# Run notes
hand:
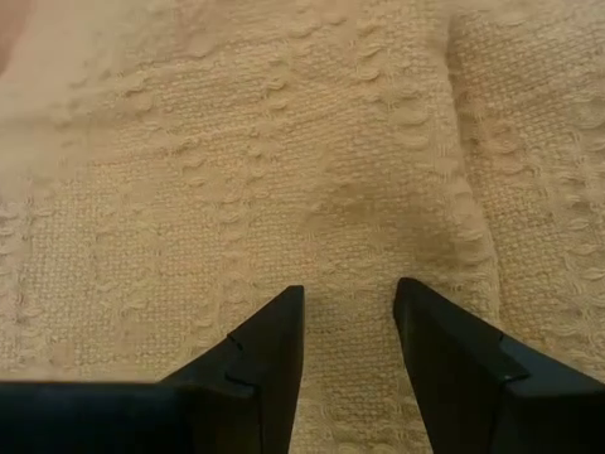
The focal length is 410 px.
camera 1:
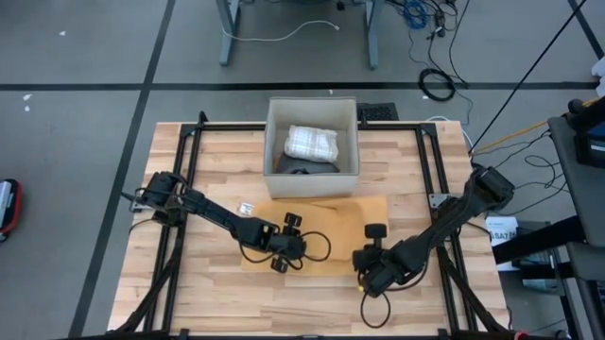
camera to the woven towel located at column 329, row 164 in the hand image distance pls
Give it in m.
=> Approximately 0.119 m
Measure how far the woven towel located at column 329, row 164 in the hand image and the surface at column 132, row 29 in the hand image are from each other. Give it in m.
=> Approximately 0.086 m
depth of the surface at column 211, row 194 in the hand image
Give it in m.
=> Approximately 0.132 m
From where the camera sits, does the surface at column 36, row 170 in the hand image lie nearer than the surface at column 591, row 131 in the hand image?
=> No
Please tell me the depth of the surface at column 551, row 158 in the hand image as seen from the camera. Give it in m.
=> Approximately 0.103 m
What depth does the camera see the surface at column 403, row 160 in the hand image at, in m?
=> Approximately 0.110 m
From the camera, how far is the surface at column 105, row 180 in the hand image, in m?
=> Approximately 0.144 m
